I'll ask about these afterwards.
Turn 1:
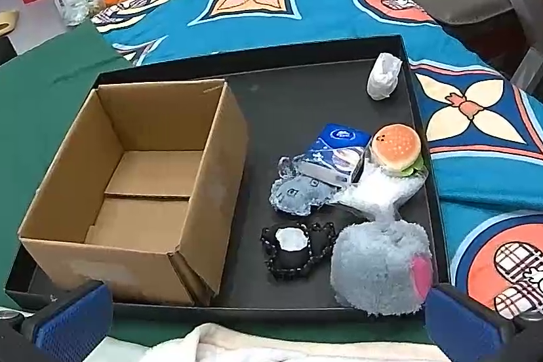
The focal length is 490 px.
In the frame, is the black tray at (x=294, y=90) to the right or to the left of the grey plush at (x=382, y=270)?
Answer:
left
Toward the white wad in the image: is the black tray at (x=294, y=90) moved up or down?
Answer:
down
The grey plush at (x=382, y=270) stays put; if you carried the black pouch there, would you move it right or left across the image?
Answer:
right
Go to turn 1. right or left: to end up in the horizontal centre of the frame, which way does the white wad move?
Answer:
left
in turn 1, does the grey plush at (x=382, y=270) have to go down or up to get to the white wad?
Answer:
up
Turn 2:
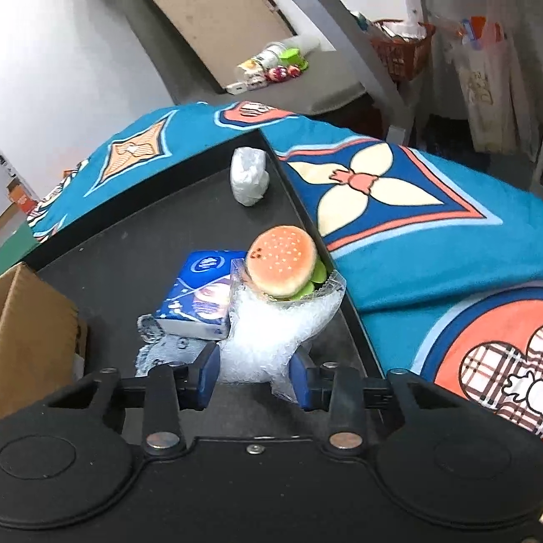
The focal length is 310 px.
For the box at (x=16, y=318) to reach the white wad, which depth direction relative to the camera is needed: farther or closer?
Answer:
farther
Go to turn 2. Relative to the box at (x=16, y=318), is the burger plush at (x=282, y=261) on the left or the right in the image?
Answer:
right
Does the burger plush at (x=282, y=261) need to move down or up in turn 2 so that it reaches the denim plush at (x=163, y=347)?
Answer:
down
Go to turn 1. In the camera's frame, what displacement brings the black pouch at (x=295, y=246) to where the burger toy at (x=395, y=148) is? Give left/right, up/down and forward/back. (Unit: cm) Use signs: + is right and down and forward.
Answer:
(+9.9, -8.7, +4.0)
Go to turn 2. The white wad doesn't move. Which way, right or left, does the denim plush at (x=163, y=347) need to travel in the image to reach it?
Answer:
right
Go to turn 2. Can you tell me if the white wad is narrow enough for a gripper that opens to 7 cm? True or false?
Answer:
true
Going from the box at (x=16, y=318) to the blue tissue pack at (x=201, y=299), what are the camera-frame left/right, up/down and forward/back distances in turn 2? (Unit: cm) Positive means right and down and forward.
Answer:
(+13.9, -1.6, +2.7)
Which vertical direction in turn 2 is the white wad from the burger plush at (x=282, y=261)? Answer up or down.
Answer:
up
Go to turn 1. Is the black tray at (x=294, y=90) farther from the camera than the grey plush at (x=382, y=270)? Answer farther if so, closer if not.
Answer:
farther
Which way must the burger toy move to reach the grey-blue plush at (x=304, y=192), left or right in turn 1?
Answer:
left
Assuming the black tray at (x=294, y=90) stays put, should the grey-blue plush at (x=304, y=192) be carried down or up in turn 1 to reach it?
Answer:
up
